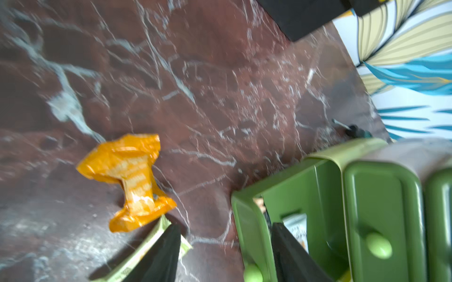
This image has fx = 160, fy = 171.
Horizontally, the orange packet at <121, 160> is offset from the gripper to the left.
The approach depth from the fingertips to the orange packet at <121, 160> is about six centimetres.
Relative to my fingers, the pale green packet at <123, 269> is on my left.
